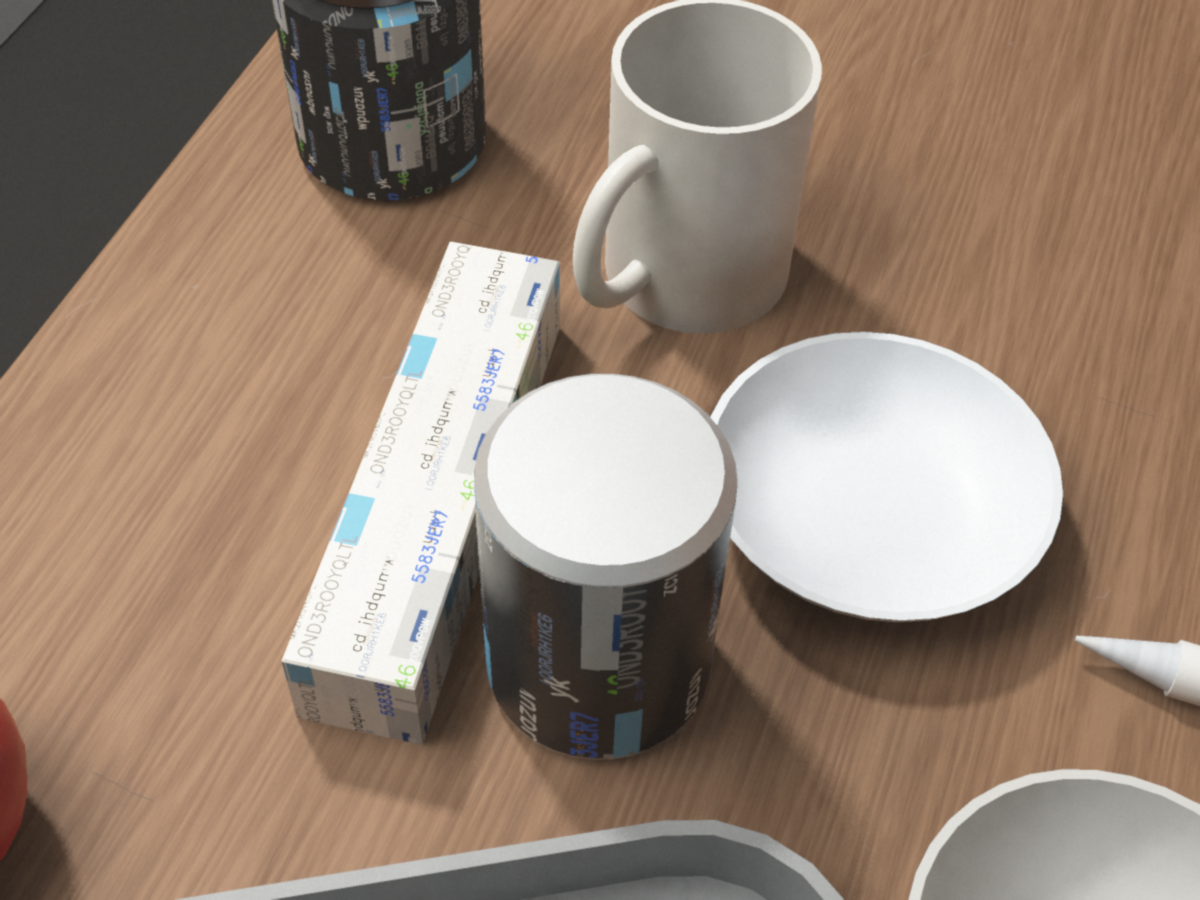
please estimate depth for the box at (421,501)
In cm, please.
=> 52.7
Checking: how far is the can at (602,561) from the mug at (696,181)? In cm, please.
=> 18.6
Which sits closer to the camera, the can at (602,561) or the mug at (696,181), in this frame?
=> can
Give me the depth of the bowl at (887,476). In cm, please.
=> 58.0
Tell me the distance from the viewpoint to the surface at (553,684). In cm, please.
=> 47.6
